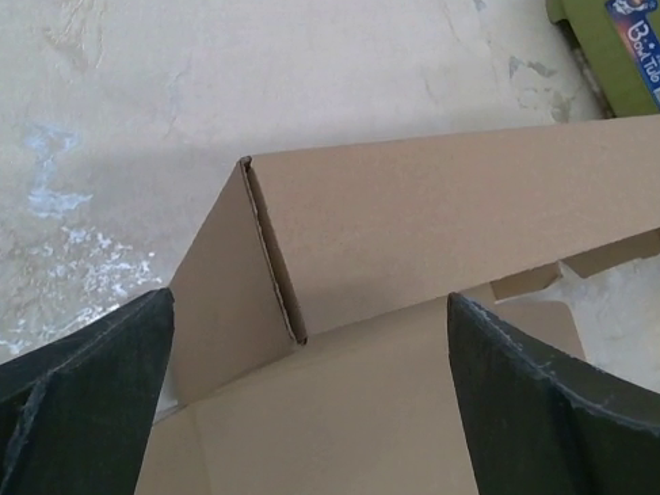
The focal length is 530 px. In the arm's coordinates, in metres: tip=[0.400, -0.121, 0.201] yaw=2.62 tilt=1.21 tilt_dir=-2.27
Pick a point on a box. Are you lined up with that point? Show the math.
Box: at (317, 427)
Going straight down, the gripper lands at: (300, 304)
Error right in the image: about 0.089 m
Error up in the image: about -0.045 m
Image right, in the arm's axes = (cos(yaw), sin(yaw)) = (cos(2.62), sin(2.62)) = (-0.867, 0.498)
Image up, in the arm's axes = (-sin(yaw), cos(yaw)) = (-0.498, -0.867)
Move = error right * image right + error up * image up = 0.089 * (-0.867, 0.498) + (-0.045) * (-0.498, -0.867) = (-0.055, 0.083) m
Goal = tip + move = (0.400, -0.121) + (-0.055, 0.083) = (0.345, -0.038) m
Distance to move = sqrt((-0.055)^2 + 0.083^2) = 0.100 m
Lined up (within 0.02 m)? 0.100 >= 0.02, so no
